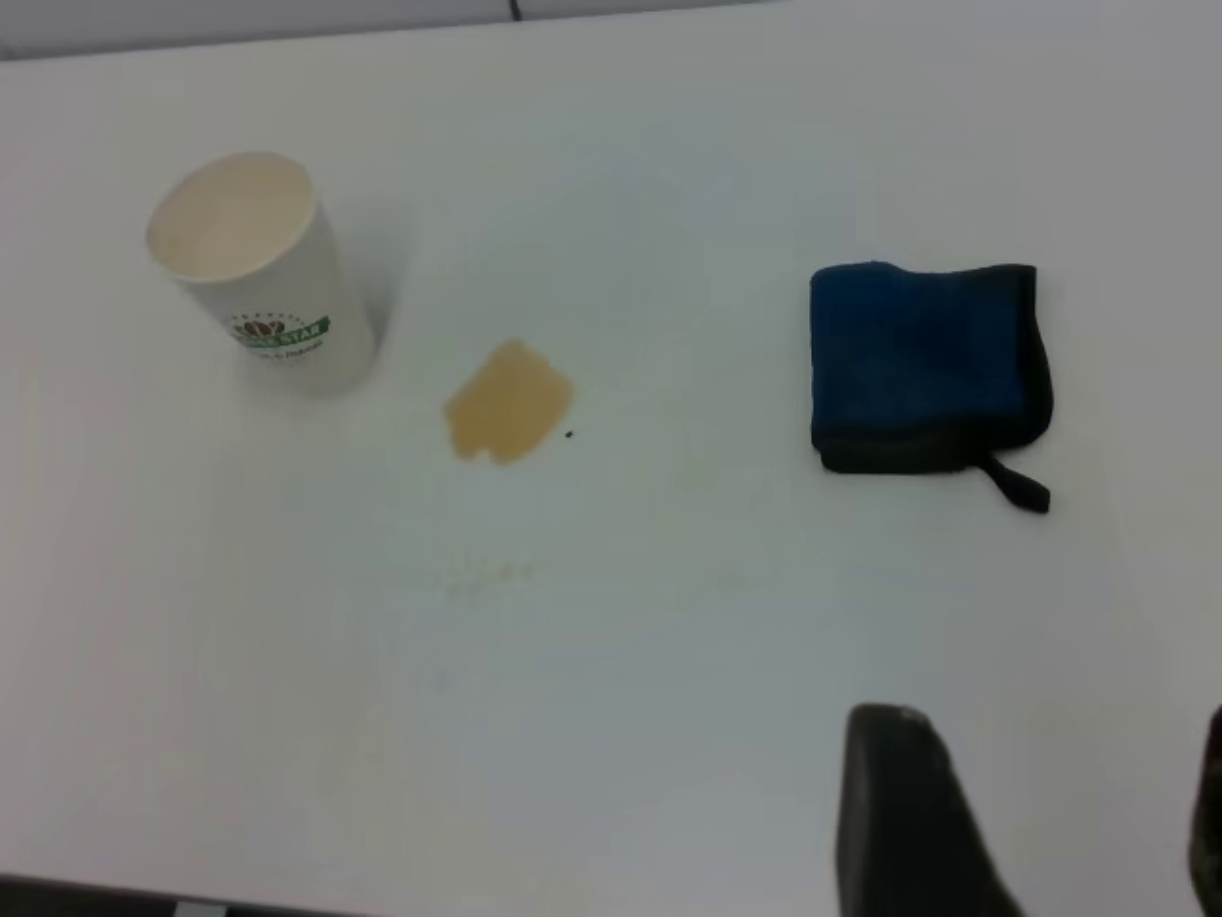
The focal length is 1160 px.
Looking through the camera, which side of the stain does the cup sit on, right or left?
Left.

If this photo were printed on thin paper and viewed from the back against a light, which side would the rag be on, left or right?
Left.

Tap the stain on its side nearest the cup. Does it scoot right or left as the camera sees it?
Right.

